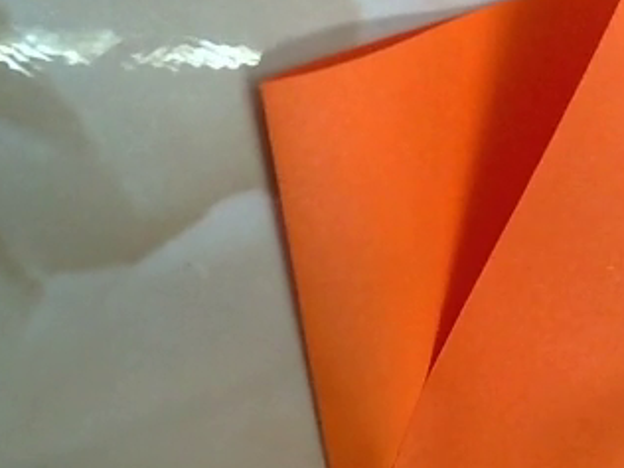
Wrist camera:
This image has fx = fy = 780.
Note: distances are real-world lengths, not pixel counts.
- Pixel (364, 360) is how far from pixel (137, 137)?
- Measured point to point, pixel (137, 137) and pixel (364, 360) are 3.4 cm apart.
- How far away does pixel (565, 338) sit from the point where this was shot?
- Pixel (565, 338) appears at a camera distance of 9.9 cm.
- So how far away from us is pixel (356, 125) in this picture?
- From where the picture was taken, pixel (356, 125) is about 7.4 cm away.
- Which of these two is further from the camera: pixel (131, 427), pixel (500, 194)?
- Ranking pixel (131, 427) and pixel (500, 194) by depth, the farther comes out as pixel (500, 194).
